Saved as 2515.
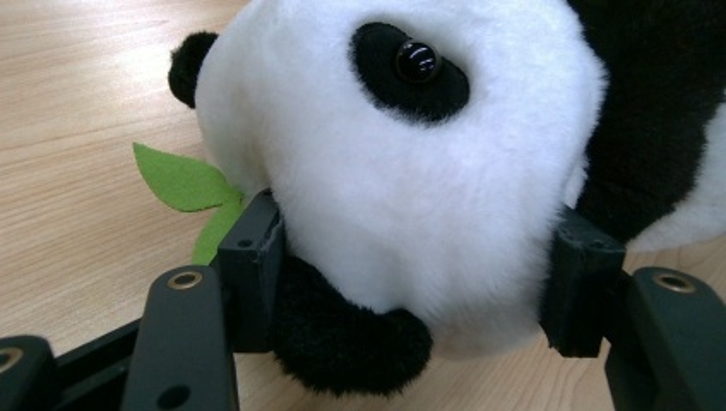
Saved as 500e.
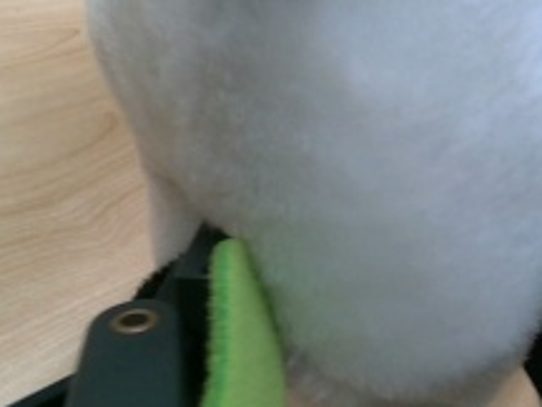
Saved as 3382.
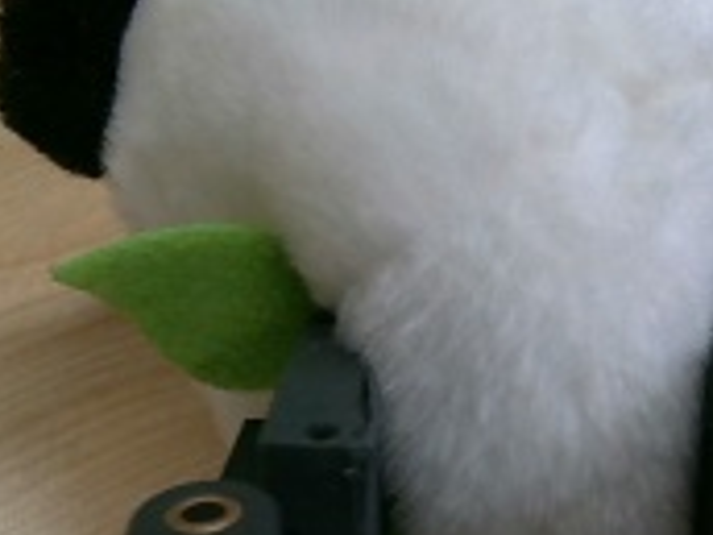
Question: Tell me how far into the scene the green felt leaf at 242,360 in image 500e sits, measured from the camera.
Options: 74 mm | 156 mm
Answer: 74 mm

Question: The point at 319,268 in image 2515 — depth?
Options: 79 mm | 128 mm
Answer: 79 mm

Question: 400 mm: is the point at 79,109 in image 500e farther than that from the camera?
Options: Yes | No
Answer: No

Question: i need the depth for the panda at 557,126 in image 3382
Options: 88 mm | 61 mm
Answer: 88 mm

